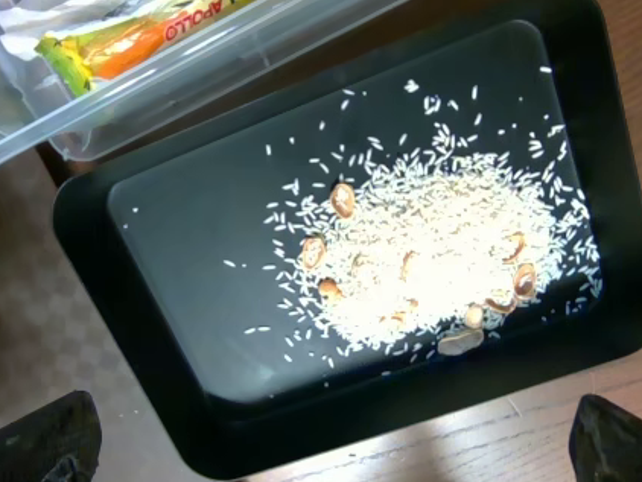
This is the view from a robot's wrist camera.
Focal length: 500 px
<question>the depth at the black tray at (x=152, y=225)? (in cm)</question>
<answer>The camera is 27.9 cm from the black tray at (x=152, y=225).</answer>
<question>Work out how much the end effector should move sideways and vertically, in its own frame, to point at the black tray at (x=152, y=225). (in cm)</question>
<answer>The sideways and vertical offset from the gripper's axis to the black tray at (x=152, y=225) is 10.1 cm to the left and 2.9 cm down.</answer>
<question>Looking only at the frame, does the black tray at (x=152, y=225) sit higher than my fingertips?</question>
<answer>Yes.</answer>
